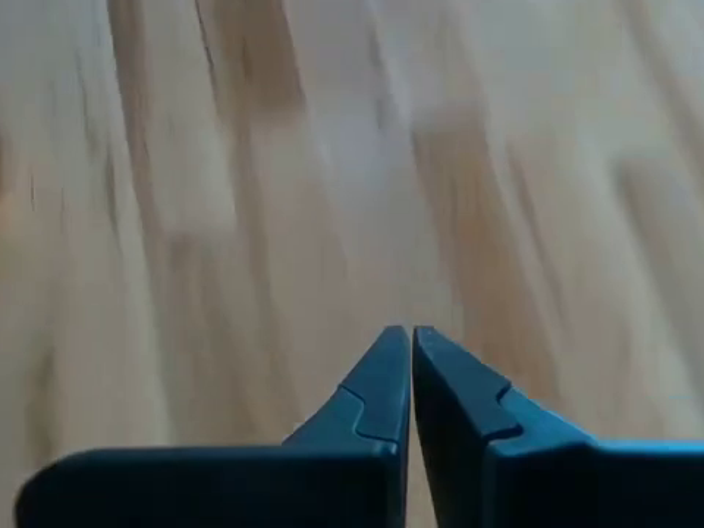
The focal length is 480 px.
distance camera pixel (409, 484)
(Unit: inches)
7.6
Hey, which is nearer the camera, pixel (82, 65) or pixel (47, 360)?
pixel (47, 360)
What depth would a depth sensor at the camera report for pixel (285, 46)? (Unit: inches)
9.6
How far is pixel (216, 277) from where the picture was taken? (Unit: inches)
8.4
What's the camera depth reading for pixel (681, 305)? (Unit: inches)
8.3
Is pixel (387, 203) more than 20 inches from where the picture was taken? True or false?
False.
